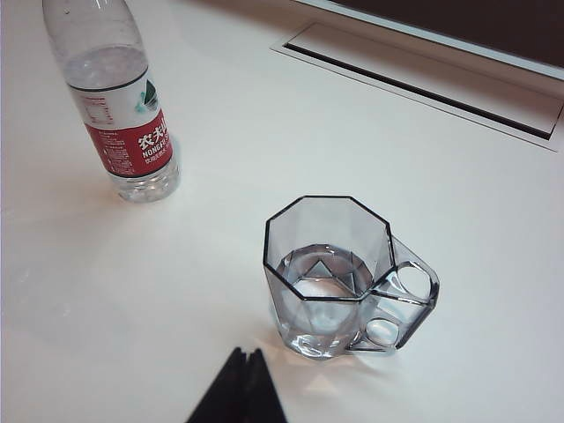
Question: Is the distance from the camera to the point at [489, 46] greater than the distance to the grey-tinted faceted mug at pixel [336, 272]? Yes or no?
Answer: Yes

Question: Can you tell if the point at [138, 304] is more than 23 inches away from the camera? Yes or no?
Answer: No

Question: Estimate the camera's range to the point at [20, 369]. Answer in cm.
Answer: 28.6 centimeters

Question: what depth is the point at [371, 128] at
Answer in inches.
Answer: 18.3 inches

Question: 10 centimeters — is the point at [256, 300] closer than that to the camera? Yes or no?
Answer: No

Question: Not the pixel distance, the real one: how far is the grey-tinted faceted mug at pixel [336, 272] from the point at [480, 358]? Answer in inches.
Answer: 4.7 inches

